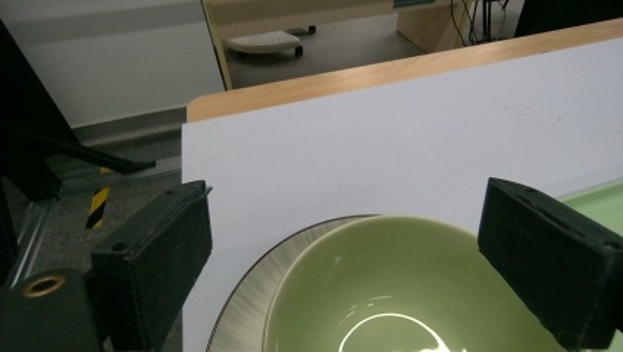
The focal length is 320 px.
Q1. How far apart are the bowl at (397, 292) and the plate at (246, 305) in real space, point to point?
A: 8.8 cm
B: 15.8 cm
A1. A

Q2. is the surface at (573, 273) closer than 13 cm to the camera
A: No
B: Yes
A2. B

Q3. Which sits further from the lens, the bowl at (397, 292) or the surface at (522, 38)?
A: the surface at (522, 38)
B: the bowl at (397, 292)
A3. A

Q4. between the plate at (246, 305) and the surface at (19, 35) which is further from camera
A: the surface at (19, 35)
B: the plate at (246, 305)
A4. A

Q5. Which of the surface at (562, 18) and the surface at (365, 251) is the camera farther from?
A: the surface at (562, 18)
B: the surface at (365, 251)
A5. A

